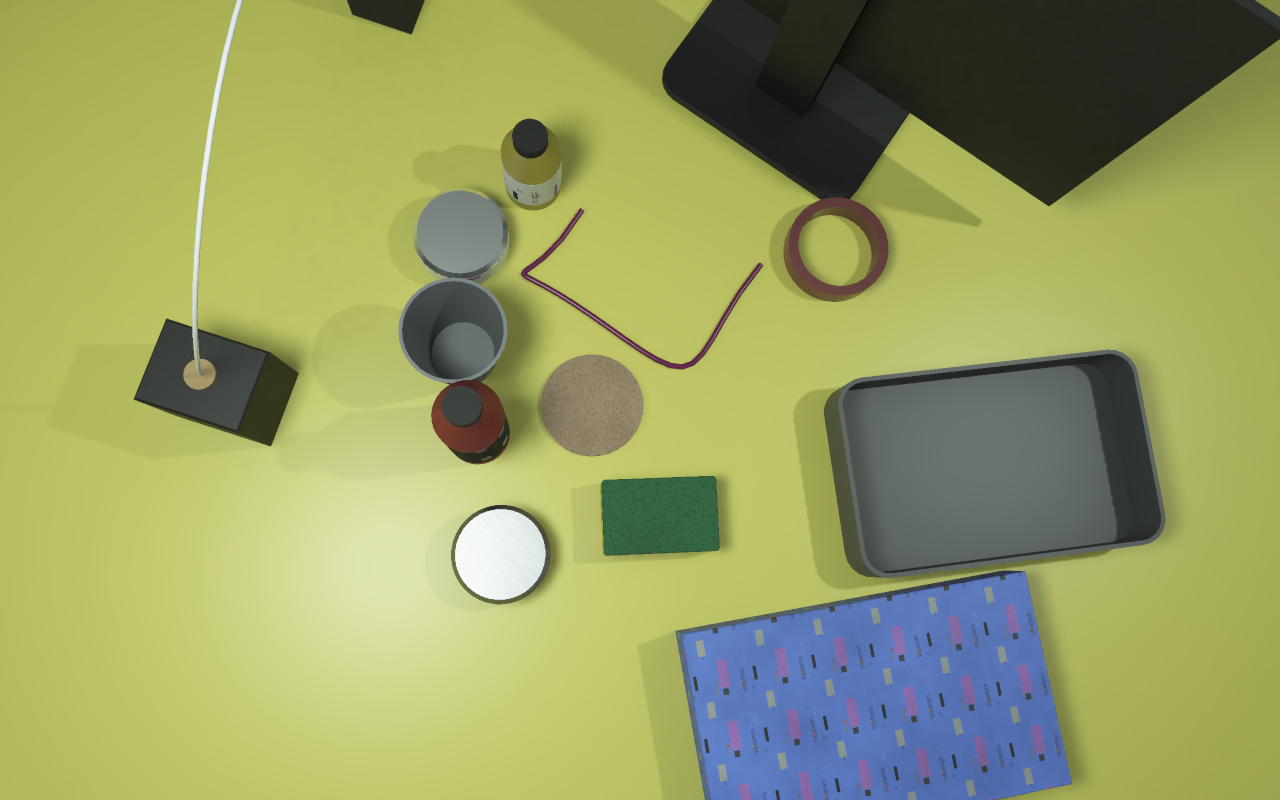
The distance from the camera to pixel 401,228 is 99.4 centimeters.
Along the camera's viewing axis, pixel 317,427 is 96.1 centimeters out.
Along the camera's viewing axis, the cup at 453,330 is 98.0 centimeters out.
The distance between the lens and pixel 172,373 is 85.8 centimeters.
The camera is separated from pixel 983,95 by 87.6 centimeters.
